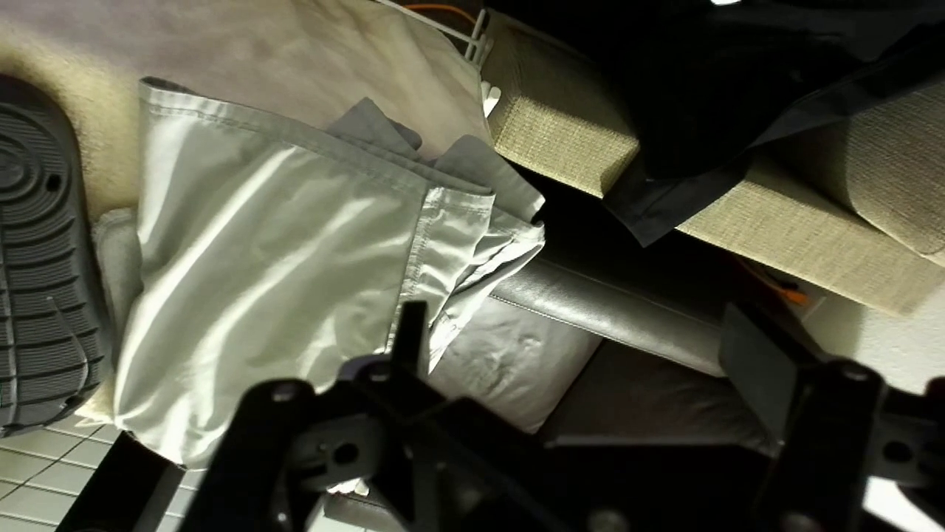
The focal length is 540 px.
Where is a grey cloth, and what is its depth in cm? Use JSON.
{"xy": [310, 227], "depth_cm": 39.5}
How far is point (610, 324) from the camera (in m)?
0.93
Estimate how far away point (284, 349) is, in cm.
44.5
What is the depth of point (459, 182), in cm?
37.3
